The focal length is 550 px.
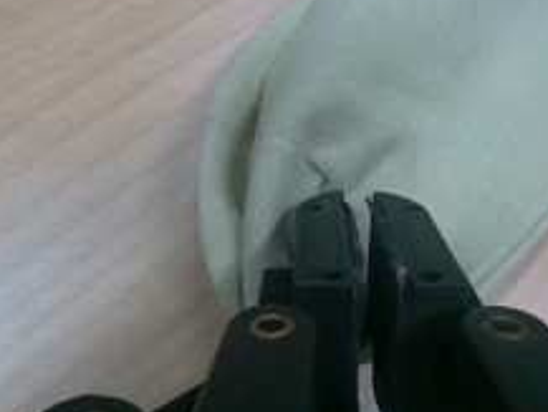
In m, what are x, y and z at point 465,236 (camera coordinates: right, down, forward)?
(0.037, 0.006, 0.102)

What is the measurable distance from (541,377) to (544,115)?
0.258 feet

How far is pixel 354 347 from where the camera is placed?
7.4 centimetres

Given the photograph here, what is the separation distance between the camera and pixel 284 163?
0.100m

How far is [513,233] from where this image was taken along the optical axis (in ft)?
0.349

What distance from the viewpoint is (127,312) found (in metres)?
0.107

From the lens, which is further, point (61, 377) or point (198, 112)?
point (198, 112)

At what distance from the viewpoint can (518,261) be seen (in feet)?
0.353

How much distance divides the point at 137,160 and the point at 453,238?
6.7 cm

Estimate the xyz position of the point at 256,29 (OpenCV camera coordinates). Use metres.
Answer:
(-0.004, -0.043, 0.135)

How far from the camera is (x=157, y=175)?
0.118 meters

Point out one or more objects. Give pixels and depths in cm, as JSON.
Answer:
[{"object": "sock", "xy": [453, 69], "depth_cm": 11.6}]

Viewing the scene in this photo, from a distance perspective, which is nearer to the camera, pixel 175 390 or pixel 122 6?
pixel 175 390

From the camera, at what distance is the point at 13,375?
10.1 centimetres

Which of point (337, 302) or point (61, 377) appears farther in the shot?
point (61, 377)

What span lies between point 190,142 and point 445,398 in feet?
0.240

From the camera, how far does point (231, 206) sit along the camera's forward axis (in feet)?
0.331
